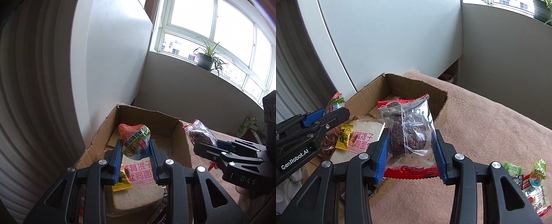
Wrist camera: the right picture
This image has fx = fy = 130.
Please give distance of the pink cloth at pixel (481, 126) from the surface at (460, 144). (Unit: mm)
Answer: 59
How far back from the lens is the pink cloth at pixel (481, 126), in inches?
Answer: 9
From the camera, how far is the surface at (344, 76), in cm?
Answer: 24
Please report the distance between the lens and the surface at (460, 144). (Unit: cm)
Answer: 21
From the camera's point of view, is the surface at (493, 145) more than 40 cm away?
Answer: no
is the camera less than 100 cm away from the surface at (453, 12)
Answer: yes
